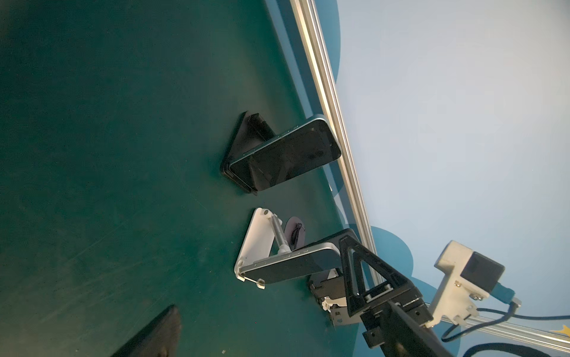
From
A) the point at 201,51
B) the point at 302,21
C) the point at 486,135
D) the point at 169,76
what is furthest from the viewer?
the point at 486,135

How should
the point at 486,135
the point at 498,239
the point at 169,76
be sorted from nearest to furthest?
the point at 169,76 → the point at 486,135 → the point at 498,239

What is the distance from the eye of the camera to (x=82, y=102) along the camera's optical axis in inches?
7.05

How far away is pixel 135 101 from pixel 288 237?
0.322m

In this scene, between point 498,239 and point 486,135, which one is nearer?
point 486,135

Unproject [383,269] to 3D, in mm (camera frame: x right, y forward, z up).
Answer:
(100, 194, -66)

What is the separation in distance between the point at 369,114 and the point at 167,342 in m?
0.485

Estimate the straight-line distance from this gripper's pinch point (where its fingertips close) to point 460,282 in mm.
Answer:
192

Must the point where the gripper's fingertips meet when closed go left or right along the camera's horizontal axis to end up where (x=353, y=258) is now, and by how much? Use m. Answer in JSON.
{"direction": "right", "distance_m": 0.082}

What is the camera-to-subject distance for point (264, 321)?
0.359 metres

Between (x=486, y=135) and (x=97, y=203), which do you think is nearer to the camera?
(x=97, y=203)

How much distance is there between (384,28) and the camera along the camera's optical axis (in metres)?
0.342

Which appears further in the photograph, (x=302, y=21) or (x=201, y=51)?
(x=302, y=21)

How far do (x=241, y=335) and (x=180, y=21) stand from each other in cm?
42.1

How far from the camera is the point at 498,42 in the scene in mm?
297

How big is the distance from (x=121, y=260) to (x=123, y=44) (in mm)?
204

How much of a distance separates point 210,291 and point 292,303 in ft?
0.712

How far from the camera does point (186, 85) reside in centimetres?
25.5

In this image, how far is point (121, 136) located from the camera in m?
0.201

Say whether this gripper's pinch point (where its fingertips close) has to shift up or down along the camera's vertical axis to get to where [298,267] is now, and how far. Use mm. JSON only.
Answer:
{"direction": "down", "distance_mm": 42}

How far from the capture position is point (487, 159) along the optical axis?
39.3 centimetres

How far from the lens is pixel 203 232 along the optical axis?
0.884ft

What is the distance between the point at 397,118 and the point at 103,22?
1.558ft

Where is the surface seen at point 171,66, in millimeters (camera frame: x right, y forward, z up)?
(-133, 241, 147)

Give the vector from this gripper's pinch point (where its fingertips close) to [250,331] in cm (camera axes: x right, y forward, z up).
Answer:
(-5.0, 23.7, -15.8)

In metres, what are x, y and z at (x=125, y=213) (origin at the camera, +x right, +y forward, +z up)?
(-0.158, 0.202, -0.016)

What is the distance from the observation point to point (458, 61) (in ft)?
1.076
